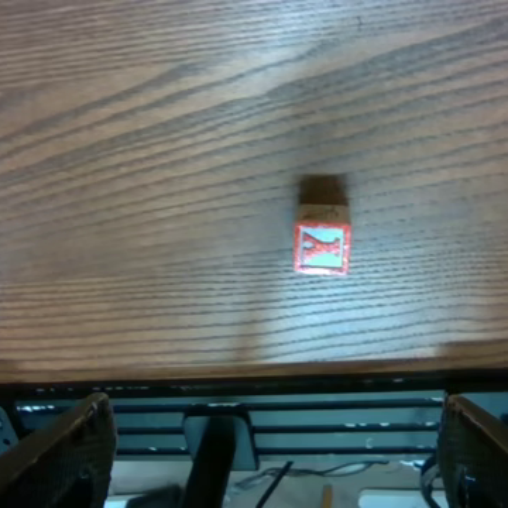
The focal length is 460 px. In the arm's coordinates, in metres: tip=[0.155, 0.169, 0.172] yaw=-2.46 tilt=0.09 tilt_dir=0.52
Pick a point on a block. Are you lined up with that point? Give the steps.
Block: at (323, 240)
Spot straight below the gripper: (304, 184)
Gap right in the picture ≈ 0.011 m
Gap up in the picture ≈ -0.021 m
Picture right, in the arm's axes = (cos(yaw), sin(yaw)) = (cos(-2.46), sin(-2.46)) = (-0.777, -0.630)
Picture up, in the arm's axes = (-sin(yaw), cos(yaw)) = (0.630, -0.777)
Move = gap right × picture right + gap up × picture up = 0.011 × (-0.777, -0.630) + (-0.021) × (0.630, -0.777) = (-0.022, 0.009) m
Target = tip + move = (0.155, 0.169) + (-0.022, 0.009) = (0.133, 0.178) m
Distance to move = √((-0.022)² + 0.009²) = 0.024 m
Lined up (within 0.02 m)? 0.024 ≥ 0.02, so no
